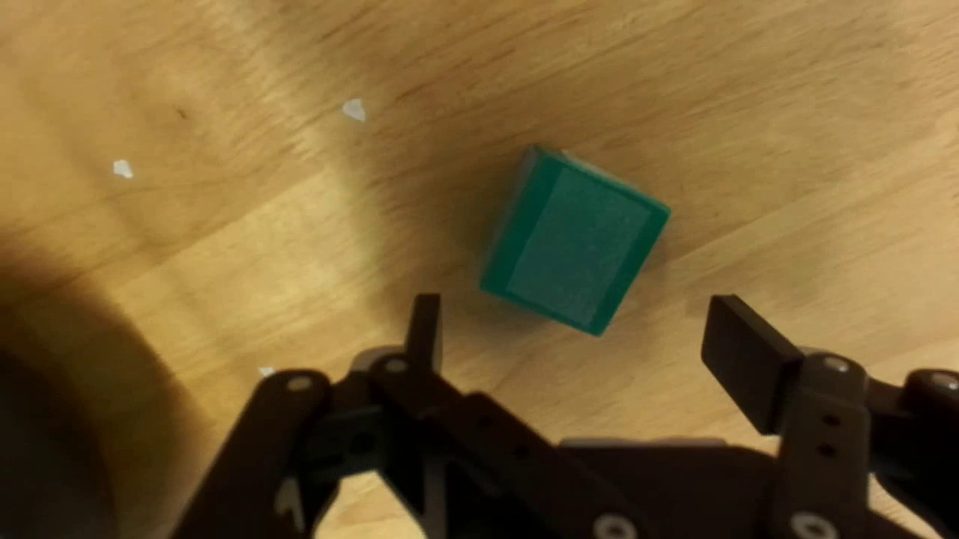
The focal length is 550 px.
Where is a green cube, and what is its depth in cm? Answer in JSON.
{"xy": [577, 245], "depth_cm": 14.2}
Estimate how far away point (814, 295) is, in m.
0.178
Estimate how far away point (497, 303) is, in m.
0.179
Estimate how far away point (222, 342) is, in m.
0.184
